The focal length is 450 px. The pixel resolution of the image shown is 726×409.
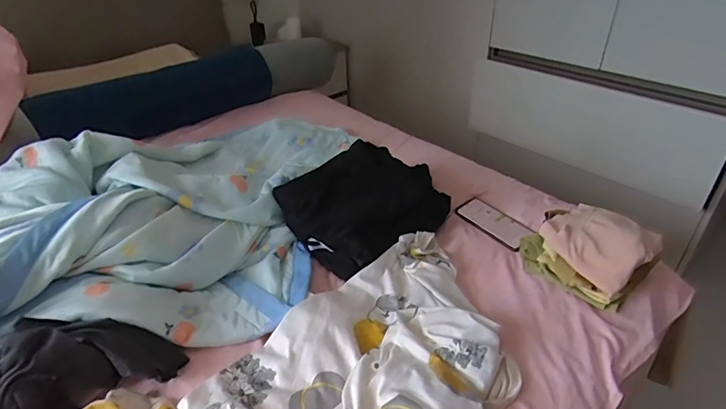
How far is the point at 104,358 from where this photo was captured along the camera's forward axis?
0.595 meters

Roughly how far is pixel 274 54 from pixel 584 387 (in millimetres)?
1535

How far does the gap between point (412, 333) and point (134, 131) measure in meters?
1.047

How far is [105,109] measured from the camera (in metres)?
1.233

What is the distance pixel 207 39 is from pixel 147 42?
0.824 ft

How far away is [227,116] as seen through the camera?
4.805ft

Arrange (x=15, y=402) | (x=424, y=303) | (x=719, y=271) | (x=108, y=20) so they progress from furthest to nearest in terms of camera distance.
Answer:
(x=108, y=20)
(x=719, y=271)
(x=424, y=303)
(x=15, y=402)

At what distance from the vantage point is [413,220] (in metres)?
0.896

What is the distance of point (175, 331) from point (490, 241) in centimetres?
60.0

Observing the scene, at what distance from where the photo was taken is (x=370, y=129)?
1.374m

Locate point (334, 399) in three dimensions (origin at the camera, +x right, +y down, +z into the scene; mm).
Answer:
(-39, 271, 621)

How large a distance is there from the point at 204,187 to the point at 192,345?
331 millimetres

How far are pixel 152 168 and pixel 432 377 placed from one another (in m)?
0.666

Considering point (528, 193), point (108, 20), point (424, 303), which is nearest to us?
point (424, 303)

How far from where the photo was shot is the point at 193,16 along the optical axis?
193.4cm

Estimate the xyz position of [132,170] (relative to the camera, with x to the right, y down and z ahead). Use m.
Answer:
(-0.438, -0.065, 0.846)

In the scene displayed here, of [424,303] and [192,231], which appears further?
[192,231]

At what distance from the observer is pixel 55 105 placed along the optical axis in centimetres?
116.0

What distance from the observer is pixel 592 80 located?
1356 millimetres

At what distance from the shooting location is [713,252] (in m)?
1.536

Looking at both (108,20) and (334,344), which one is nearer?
(334,344)

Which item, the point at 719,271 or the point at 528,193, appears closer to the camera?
the point at 528,193

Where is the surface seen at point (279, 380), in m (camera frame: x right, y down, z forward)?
(-0.119, 0.252, 0.641)
